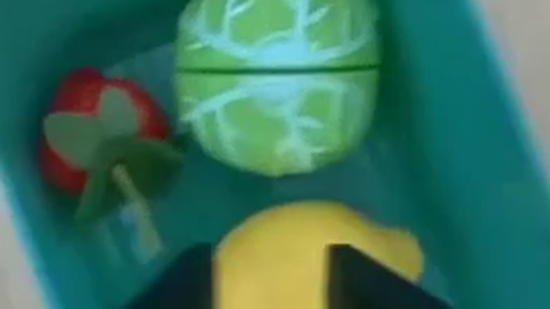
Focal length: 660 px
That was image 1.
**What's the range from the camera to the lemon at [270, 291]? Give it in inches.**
5.4 inches

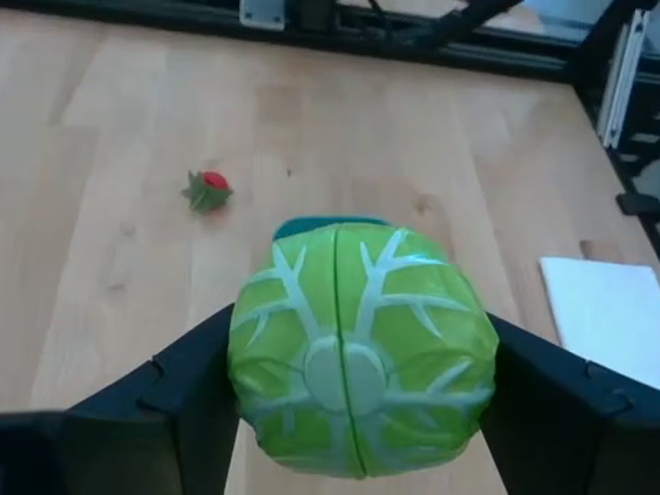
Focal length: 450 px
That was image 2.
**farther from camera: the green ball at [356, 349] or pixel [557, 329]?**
pixel [557, 329]

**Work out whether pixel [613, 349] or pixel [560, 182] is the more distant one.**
pixel [560, 182]

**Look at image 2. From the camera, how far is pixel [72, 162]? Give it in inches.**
15.0 inches

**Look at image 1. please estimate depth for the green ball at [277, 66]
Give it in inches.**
5.7 inches

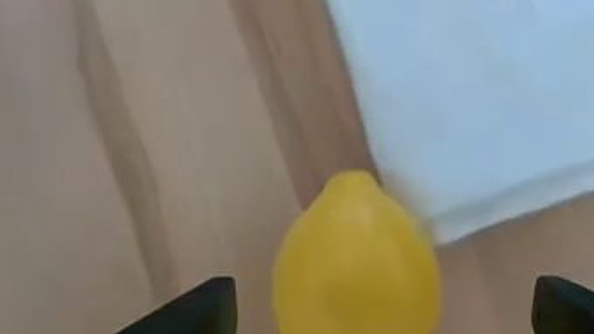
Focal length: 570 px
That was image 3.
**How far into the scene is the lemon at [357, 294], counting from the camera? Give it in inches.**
5.7 inches

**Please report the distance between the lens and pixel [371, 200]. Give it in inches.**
5.9 inches

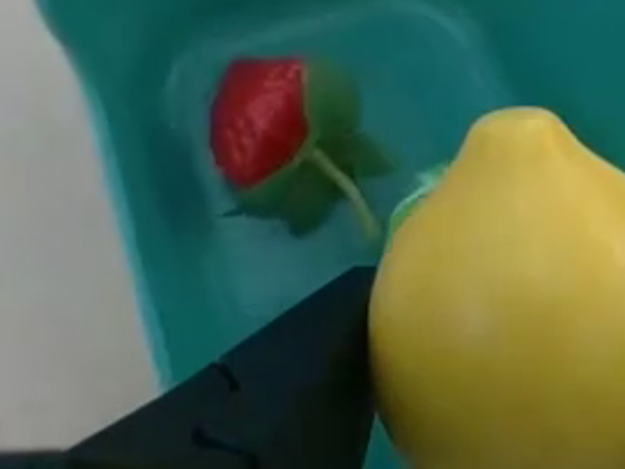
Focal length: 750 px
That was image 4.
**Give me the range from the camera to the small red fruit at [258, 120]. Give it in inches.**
6.1 inches

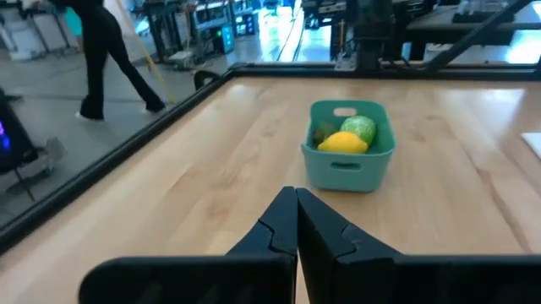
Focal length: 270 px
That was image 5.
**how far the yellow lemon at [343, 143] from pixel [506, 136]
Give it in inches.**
10.3 inches

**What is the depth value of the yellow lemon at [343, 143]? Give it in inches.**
13.9 inches

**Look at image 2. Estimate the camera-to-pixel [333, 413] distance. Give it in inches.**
3.0 inches

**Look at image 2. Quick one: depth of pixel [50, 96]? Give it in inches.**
16.2 inches

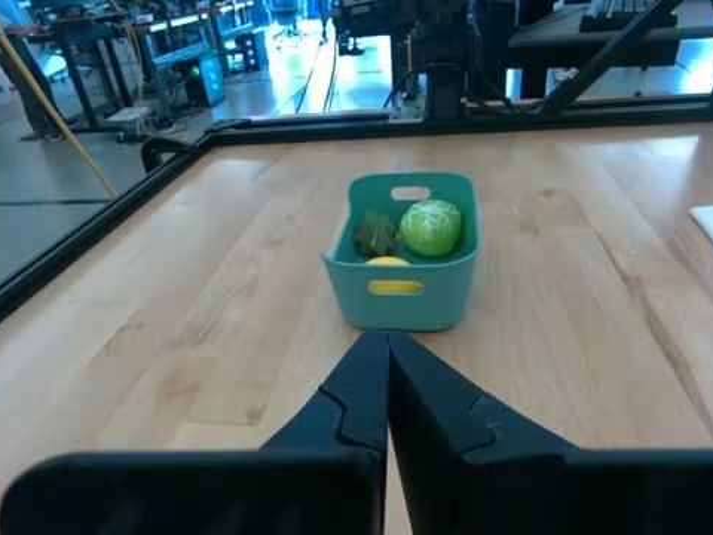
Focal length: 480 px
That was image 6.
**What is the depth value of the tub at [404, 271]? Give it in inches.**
11.6 inches

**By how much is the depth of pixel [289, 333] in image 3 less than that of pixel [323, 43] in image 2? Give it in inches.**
14.7 inches

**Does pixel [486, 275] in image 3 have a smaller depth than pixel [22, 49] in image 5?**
yes

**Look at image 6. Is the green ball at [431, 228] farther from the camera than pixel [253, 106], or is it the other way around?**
pixel [253, 106]

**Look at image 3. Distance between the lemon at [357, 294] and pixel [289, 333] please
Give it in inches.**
0.9 inches

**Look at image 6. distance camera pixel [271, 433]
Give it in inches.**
10.4 inches

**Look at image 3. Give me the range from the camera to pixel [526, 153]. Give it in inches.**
6.5 inches

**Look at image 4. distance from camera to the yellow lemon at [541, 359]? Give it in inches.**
3.2 inches

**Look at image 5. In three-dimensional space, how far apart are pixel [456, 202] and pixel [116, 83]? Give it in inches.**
172.2 inches

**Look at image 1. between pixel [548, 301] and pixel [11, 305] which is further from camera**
pixel [11, 305]

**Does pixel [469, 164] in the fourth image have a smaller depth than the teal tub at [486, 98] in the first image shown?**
yes

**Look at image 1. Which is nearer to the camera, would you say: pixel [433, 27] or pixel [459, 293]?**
pixel [433, 27]

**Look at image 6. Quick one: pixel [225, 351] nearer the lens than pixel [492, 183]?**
yes

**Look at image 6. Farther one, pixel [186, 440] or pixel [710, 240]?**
pixel [710, 240]

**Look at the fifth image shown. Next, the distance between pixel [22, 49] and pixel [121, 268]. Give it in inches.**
273.0 inches

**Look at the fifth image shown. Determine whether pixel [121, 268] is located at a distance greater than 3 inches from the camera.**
no

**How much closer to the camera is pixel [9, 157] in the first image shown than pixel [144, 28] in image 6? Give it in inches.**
143.8 inches

